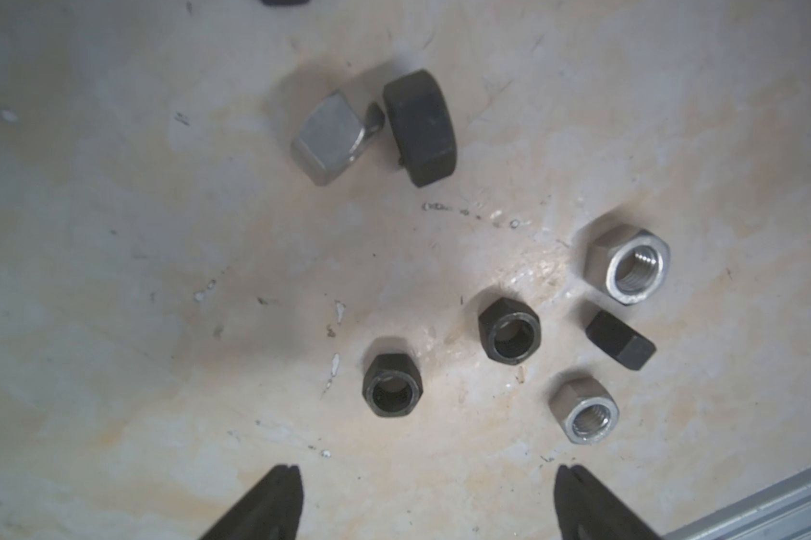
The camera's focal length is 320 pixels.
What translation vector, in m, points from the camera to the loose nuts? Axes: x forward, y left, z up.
(0.115, -0.072, -0.016)

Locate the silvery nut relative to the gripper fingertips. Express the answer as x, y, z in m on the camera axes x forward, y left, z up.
(-0.018, 0.022, 0.084)

